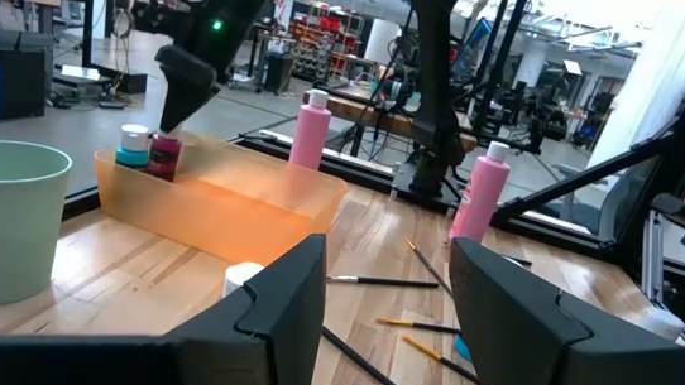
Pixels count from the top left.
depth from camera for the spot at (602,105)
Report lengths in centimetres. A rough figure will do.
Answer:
Its depth is about 373 cm.
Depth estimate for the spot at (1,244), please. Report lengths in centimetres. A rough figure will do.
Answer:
About 30 cm.
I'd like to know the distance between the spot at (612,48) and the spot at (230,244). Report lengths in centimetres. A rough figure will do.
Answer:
roughly 433 cm
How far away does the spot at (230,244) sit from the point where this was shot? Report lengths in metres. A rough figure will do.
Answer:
It's roughly 0.43 m from the lens.
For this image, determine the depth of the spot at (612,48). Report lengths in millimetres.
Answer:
It's about 3629 mm away.
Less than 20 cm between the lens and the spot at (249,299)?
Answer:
Yep.
